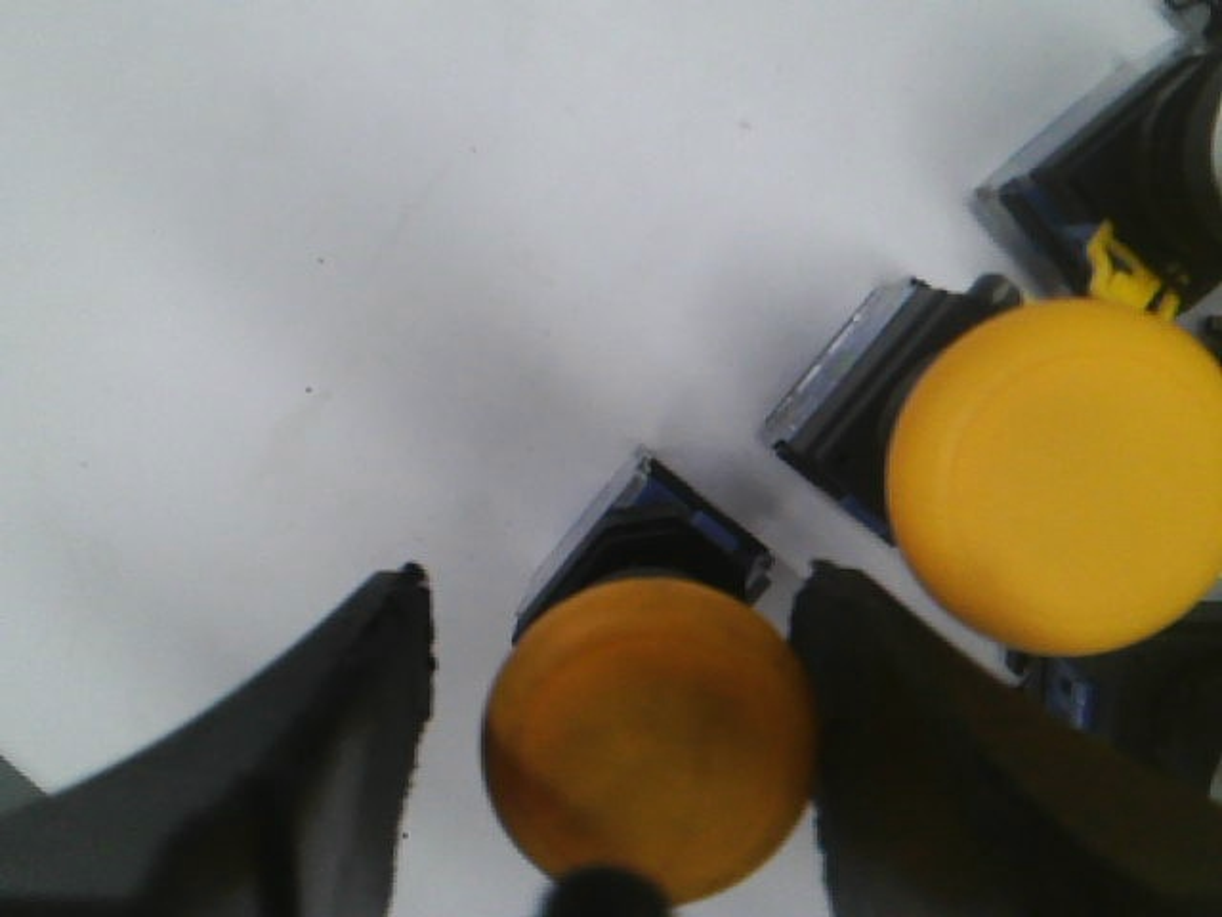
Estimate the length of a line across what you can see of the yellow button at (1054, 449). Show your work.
Real size ≈ 3.8 cm
Opposite edges: (1054, 300), (1054, 654)
Size in the image = 654 − 300 = 354 px
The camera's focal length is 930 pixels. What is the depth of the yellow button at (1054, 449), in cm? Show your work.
Depth = focal length × real size ÷ size in the image = 930 × 3.8 ÷ 354 = 10.0 cm
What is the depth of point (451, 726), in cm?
18.2
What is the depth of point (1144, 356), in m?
0.098
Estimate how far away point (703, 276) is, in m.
0.172
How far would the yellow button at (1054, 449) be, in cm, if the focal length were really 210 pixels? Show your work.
Depth = focal length × real size ÷ size in the image = 210 × 3.8 ÷ 354 = 2.3 cm
